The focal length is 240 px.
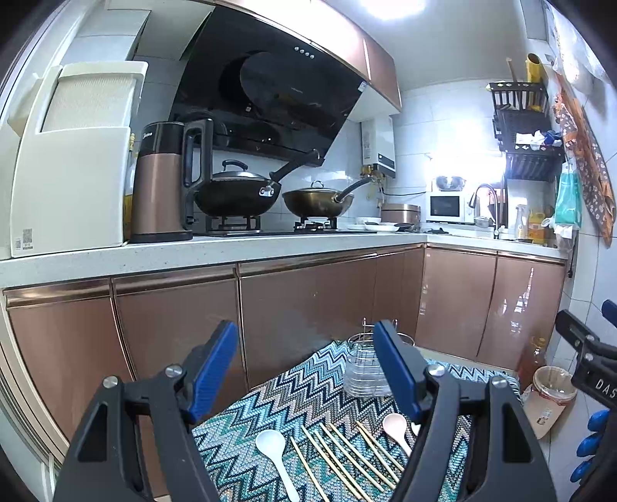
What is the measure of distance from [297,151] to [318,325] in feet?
2.980

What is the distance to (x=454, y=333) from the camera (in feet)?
3.779

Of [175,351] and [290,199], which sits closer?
[175,351]

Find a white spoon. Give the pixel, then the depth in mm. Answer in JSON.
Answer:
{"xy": [272, 444], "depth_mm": 307}

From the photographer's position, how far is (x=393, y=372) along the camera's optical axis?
0.089m

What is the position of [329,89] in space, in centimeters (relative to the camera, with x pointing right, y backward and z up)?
(11.5, -88.7, 78.9)

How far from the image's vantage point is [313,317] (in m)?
0.652

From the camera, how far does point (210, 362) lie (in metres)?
0.086

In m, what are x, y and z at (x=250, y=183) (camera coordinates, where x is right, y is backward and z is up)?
(-0.158, -0.653, 0.223)

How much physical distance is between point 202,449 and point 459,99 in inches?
95.98

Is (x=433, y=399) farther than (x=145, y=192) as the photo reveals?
No

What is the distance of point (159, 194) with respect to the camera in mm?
391

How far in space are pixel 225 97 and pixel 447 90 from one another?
1.844 m

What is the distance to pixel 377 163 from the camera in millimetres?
1585

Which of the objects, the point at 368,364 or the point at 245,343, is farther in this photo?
the point at 245,343

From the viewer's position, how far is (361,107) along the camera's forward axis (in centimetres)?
131.0

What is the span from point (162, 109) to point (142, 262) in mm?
803

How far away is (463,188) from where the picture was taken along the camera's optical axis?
1.455 meters

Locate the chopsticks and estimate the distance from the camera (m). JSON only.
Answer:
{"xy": [347, 456], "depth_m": 0.289}
